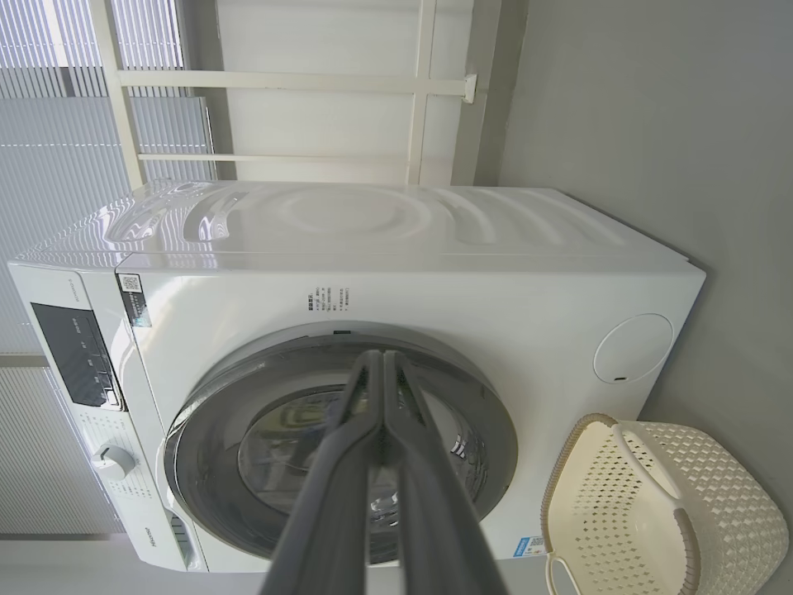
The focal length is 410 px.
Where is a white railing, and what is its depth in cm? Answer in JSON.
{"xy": [416, 85], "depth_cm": 102.4}
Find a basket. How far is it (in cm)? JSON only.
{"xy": [633, 538], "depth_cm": 57.6}
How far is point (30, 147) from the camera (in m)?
1.107
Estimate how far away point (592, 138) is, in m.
0.713
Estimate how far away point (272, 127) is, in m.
1.097
